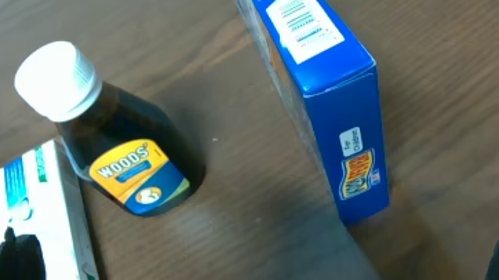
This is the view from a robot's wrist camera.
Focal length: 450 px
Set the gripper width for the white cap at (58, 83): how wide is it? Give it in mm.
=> approximately 34mm
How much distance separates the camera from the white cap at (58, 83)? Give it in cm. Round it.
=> approximately 18cm
